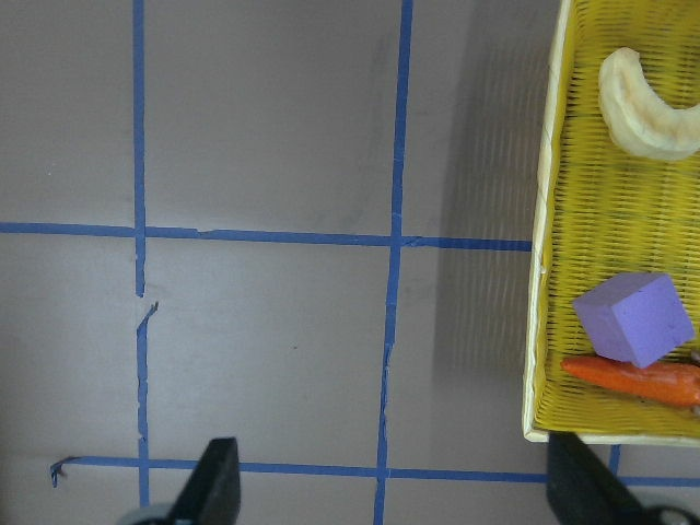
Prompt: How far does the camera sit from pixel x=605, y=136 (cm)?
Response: 46.1 cm

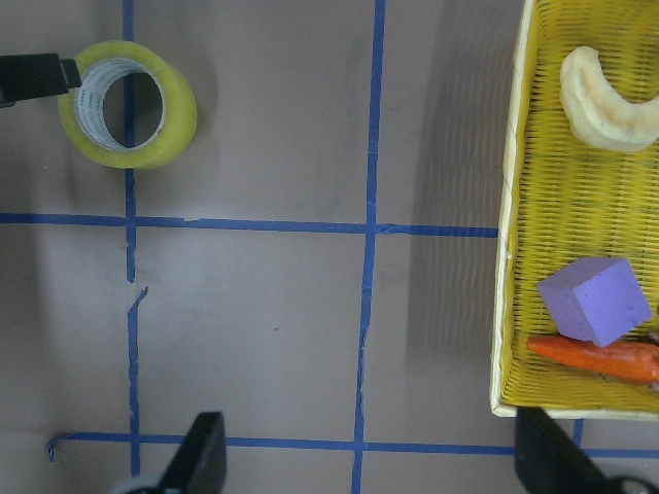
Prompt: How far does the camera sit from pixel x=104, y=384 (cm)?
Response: 50.9 cm

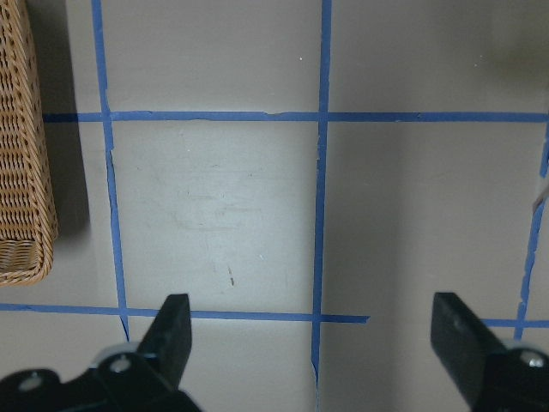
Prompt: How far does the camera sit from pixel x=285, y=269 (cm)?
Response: 47.3 cm

